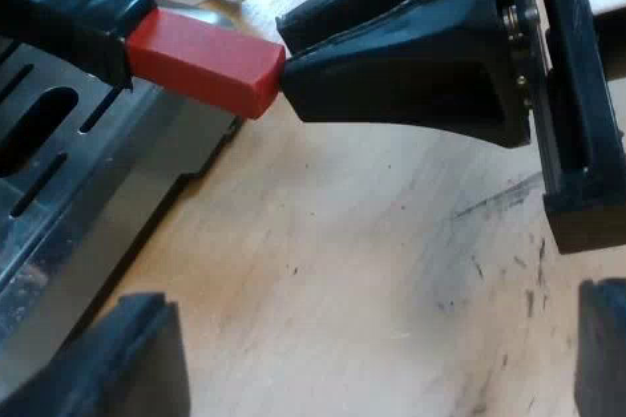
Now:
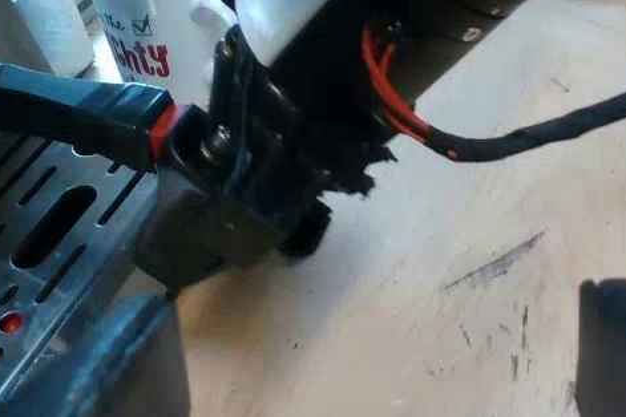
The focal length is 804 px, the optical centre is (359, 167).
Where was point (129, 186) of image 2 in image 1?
[114, 91]
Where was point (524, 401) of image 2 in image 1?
[539, 340]
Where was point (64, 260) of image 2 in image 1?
[43, 170]
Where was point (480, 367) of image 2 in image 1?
[493, 302]
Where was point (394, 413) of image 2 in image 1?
[400, 348]
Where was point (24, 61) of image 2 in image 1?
out of view
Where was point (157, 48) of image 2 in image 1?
out of view
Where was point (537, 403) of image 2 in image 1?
[553, 342]
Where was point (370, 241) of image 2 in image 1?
[376, 161]
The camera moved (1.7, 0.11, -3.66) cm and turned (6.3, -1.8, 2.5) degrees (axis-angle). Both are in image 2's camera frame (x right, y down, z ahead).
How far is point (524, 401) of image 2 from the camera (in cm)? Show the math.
Same point in image 1: (539, 340)
Lens distortion: small
Without the rotation = (539, 340) rotated by (-6.3, 1.8, -2.5) degrees = (581, 428)
Shift in x = 581 - 524 = 57 px
Pixels from centre = 581 - 359 = 222 px
Depth = (focal length * move right - pixels from centre * move ahead) / shift = (804 * 1.7 - 222 * (-3.66)) / 57 = (1366.8 - (-812.52)) / 57 = 2179.32 / 57 = 38.2 cm
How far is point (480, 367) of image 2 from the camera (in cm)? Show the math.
Same point in image 1: (493, 302)
Lens distortion: small
Without the rotation = (493, 302) rotated by (-6.3, 1.8, -2.5) degrees = (531, 389)
Shift in x = 531 - 480 = 51 px
Pixels from centre = 531 - 359 = 172 px
Depth = (focal length * move right - pixels from centre * move ahead) / shift = (804 * 1.7 - 172 * (-3.66)) / 51 = (1366.8 - (-629.52)) / 51 = 1996.32 / 51 = 39.1 cm
